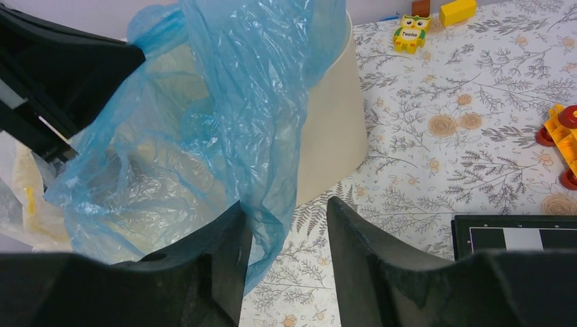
Give a pixel on a red-yellow toy, and its distance along the optical axis in centimeters.
x=561, y=136, 37.9 cm
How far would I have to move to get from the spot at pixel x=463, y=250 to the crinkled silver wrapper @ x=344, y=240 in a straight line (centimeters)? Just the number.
not in frame
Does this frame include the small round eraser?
no
Compute the depth of the spot at pixel x=475, y=118 in camera coordinates. [centimeters] Just the number.
44.6
